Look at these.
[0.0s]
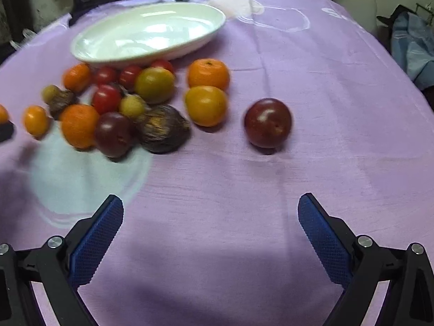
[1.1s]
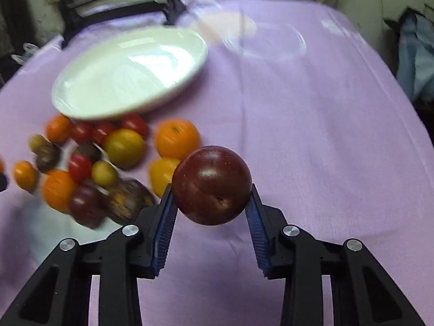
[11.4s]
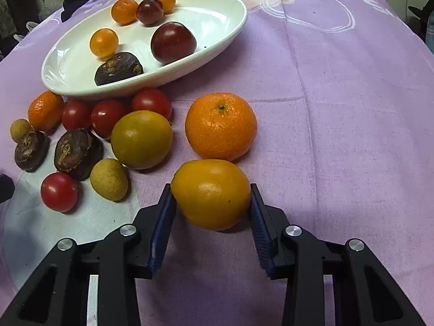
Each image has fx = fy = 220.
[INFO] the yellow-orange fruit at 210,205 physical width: 38 mm
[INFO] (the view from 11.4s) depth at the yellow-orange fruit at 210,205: 96 mm
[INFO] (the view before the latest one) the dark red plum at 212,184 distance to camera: 99 mm
